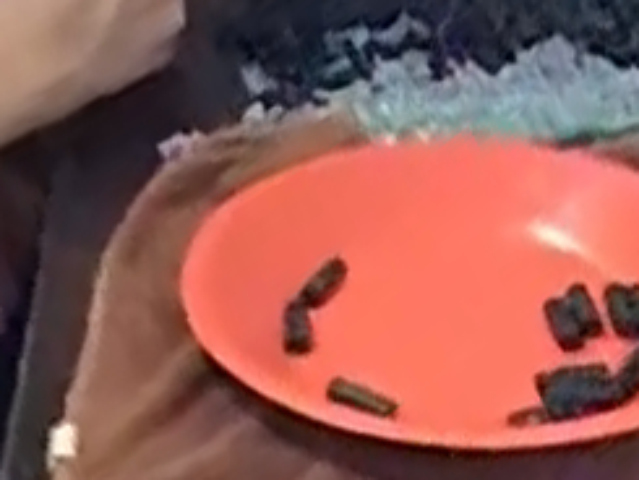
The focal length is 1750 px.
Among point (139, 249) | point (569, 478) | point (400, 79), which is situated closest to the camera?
point (569, 478)

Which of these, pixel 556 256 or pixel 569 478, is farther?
pixel 556 256

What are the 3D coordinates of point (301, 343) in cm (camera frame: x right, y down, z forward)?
(-0.6, 3.6, 62.0)

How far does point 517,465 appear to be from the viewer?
543 mm

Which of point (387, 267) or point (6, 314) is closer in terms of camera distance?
point (387, 267)

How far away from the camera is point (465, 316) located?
2.031 feet

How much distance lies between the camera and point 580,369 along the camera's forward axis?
60.3 cm

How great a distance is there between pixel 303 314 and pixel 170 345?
1.96 inches

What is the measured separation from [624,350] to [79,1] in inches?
12.04

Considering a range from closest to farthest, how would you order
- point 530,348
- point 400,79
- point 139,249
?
point 530,348 → point 139,249 → point 400,79

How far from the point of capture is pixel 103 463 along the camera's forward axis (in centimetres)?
56.1

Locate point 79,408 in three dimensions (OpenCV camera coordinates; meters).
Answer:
(-0.080, 0.056, 0.585)

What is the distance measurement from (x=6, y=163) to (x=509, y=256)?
33.2 cm

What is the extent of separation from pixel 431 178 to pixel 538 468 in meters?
0.175

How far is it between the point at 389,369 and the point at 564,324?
6.7cm

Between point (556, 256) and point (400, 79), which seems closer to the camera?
point (556, 256)

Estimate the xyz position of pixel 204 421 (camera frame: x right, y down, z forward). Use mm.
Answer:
(-38, 60, 587)

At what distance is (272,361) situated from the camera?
609 mm

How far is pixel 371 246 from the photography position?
0.667m

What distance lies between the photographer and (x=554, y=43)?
856 mm

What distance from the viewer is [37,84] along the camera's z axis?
74.9 cm

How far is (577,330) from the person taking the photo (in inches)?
24.42

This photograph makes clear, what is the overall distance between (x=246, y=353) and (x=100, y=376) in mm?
51
